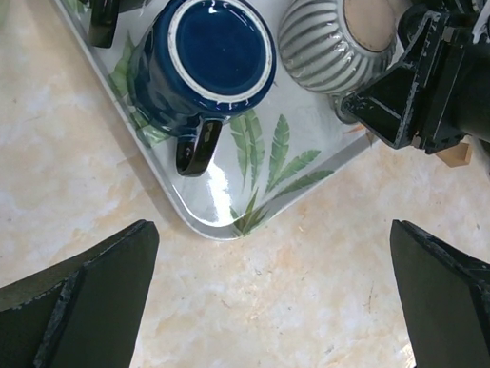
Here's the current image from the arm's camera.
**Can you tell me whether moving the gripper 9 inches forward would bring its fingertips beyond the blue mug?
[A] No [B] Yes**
B

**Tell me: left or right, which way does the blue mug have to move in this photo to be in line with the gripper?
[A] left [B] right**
B

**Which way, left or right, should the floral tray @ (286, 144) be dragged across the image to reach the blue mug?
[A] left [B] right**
A

